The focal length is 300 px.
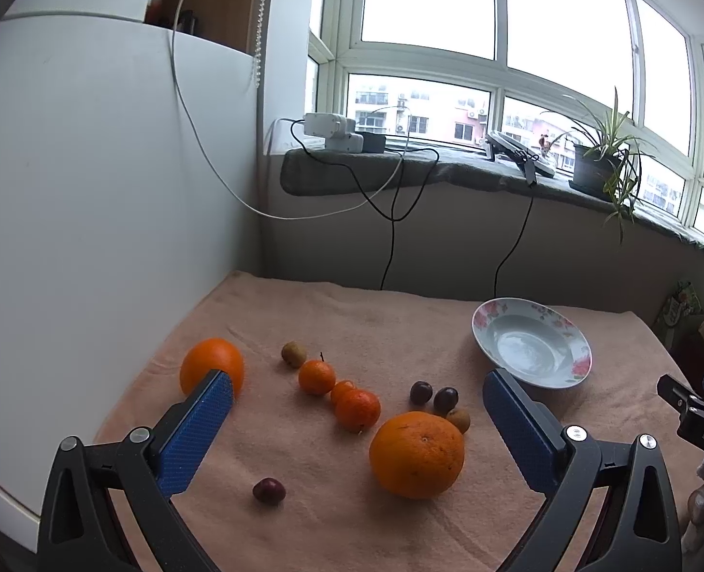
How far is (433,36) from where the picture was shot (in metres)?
0.90

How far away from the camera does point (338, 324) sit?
0.39 metres

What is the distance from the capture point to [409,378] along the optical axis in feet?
1.03

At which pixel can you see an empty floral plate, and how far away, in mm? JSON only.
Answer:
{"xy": [533, 350], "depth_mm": 342}

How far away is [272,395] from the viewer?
0.28 m

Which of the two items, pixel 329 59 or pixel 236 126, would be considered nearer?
pixel 236 126

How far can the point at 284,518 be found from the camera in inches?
6.72

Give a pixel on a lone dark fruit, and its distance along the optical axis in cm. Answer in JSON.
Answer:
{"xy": [268, 490], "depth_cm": 17.7}

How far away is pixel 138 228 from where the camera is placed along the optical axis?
10.01 inches

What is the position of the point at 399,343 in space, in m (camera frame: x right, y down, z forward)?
(0.059, 0.071, 0.361)

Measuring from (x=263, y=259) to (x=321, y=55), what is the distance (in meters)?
0.84

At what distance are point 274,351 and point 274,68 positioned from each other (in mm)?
543

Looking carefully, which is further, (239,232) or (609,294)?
(609,294)

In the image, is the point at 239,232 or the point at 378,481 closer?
the point at 378,481

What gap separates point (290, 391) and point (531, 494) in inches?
10.15

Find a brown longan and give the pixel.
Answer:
(459, 420)

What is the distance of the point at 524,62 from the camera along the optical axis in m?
0.88

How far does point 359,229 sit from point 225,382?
486 mm

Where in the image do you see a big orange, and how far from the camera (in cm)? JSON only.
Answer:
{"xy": [416, 453], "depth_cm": 17.9}

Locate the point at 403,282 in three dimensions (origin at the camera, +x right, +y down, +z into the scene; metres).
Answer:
(0.105, -0.007, 0.599)

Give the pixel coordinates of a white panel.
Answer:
(98,204)

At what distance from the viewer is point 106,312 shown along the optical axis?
0.22 metres
